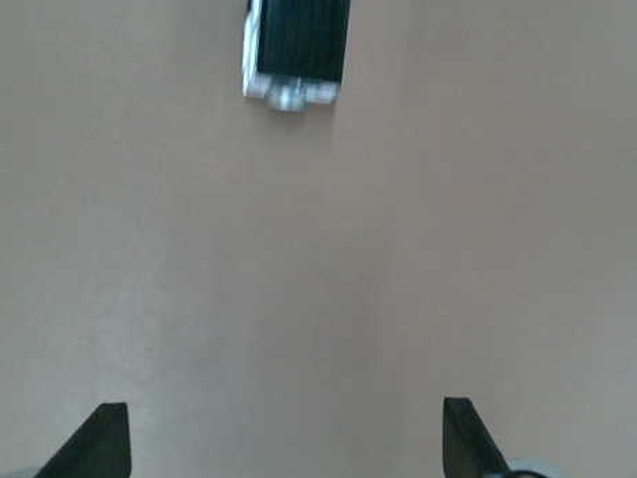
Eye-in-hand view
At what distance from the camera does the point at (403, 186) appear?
Roughly 332 mm from the viewpoint.
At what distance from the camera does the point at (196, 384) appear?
Roughly 345 mm from the viewpoint.
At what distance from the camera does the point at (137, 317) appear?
Roughly 325 mm from the viewpoint.
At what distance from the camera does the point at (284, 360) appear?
Roughly 352 mm from the viewpoint.
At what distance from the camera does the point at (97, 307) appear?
Roughly 319 mm from the viewpoint.
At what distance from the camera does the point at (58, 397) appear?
Roughly 331 mm from the viewpoint.
